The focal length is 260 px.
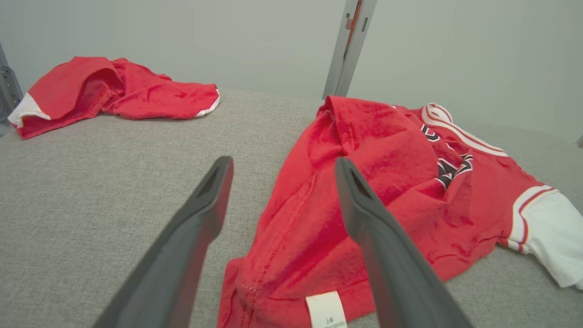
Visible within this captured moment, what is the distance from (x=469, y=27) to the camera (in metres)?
0.710

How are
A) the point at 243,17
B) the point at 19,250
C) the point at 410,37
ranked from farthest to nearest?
the point at 410,37
the point at 243,17
the point at 19,250

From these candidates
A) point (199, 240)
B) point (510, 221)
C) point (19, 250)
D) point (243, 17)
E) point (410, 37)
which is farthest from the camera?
point (410, 37)

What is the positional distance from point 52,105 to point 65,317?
0.931 ft

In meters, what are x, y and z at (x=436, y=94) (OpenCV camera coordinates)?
(0.468, -0.227, 0.827)

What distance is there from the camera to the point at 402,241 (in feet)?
0.234

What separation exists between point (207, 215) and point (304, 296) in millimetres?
129

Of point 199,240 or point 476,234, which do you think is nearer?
point 199,240

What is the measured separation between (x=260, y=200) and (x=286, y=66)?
59.4 cm

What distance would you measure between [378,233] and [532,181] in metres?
0.403

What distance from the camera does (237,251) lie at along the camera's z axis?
0.203 meters

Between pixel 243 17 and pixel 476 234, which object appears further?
pixel 243 17

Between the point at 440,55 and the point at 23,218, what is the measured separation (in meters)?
0.948

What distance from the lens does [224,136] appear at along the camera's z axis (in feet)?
1.037

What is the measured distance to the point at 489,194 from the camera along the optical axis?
0.301 m

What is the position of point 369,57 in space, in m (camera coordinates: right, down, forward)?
(0.231, -0.316, 0.743)

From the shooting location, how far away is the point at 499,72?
797mm

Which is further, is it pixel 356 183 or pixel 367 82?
pixel 367 82

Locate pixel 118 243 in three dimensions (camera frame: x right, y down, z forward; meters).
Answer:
(-0.134, 0.062, 0.189)

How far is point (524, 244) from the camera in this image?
0.813 feet

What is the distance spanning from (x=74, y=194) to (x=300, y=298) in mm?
214

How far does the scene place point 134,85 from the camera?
0.344 meters

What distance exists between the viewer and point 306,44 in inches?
27.82
